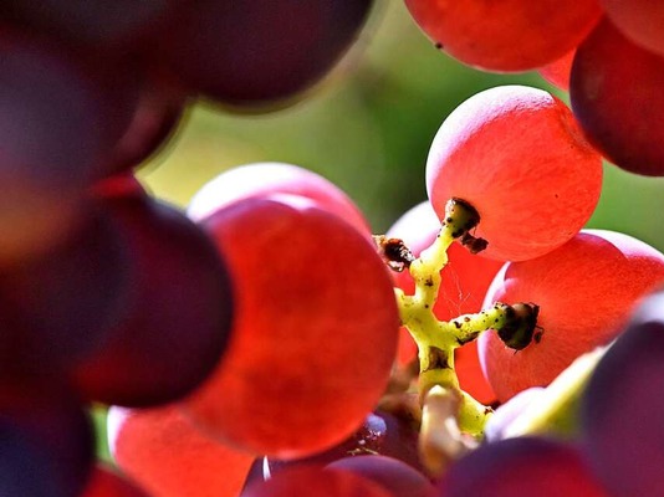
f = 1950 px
How long would a straight line from the grape located at 297,329 to the dark purple grape located at 161,311 be?

distance from the grape located at 297,329 to the dark purple grape located at 161,311 is roughly 17 mm

Need the grape located at 297,329's length.

Judging from the image, the grape located at 297,329 is about 24 mm long.

How far does the camera sit from the grape located at 297,329?

The grape located at 297,329 lies at roughly 178 mm from the camera.

